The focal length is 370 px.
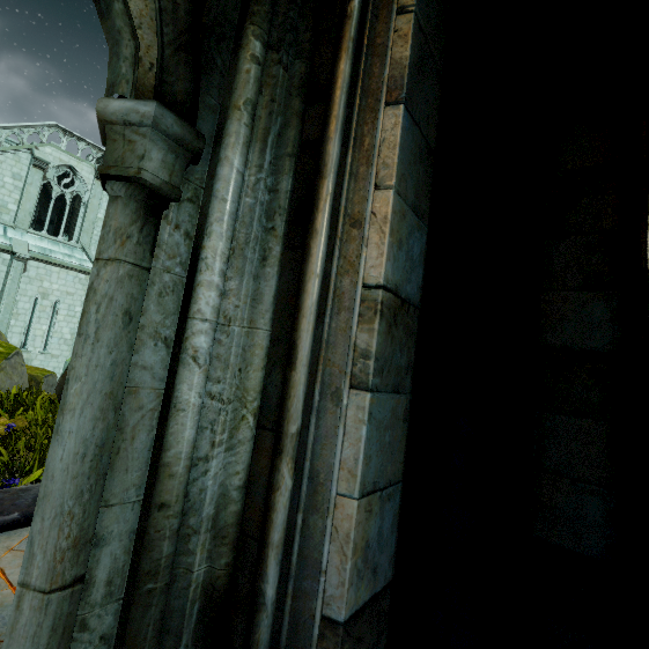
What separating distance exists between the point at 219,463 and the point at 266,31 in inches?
50.7

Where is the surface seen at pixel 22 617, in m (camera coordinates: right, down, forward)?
(-0.67, 0.64, 0.81)

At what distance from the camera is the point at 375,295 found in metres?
1.16

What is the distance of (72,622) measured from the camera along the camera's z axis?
34.0 inches

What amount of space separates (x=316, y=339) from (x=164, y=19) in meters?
0.98

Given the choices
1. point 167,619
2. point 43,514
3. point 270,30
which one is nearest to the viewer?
point 43,514

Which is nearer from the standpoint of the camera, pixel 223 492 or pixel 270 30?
pixel 223 492

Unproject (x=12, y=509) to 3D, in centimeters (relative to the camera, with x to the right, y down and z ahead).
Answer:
(-264, 156, 306)

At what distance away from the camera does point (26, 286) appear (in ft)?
62.4

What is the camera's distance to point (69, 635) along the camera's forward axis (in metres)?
0.86

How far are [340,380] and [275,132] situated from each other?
797mm

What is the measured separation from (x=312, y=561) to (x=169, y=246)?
98cm

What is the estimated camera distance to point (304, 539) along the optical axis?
108 centimetres

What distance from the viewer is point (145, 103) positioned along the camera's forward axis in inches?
34.5

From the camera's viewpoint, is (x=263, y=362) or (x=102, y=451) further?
(x=263, y=362)

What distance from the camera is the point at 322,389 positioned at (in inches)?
44.3

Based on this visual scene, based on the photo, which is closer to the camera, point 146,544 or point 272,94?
point 146,544

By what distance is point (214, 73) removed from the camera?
110 centimetres

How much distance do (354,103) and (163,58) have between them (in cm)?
60

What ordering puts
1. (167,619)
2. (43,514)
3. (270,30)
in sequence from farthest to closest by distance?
(270,30)
(167,619)
(43,514)

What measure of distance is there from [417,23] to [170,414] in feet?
5.02

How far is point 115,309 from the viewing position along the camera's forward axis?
0.90 metres

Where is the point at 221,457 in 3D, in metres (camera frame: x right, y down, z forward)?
(-0.29, 0.37, 1.02)
